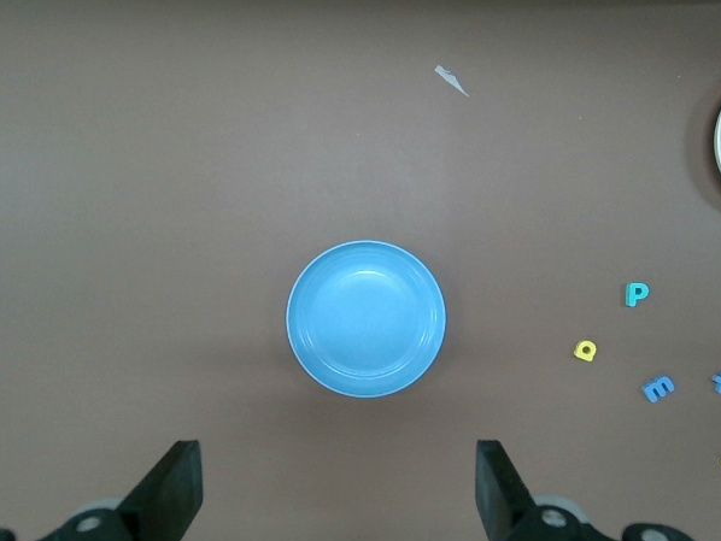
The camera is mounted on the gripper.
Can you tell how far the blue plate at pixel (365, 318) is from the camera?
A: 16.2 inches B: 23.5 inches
B: 23.5 inches
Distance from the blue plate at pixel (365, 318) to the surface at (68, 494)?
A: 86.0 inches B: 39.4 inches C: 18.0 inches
C: 18.0 inches
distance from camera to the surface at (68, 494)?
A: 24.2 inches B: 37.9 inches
A: 24.2 inches
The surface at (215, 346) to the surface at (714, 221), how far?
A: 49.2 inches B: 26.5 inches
B: 26.5 inches
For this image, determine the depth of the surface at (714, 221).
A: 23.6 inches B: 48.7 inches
A: 23.6 inches
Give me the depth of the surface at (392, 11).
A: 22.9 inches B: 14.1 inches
A: 22.9 inches
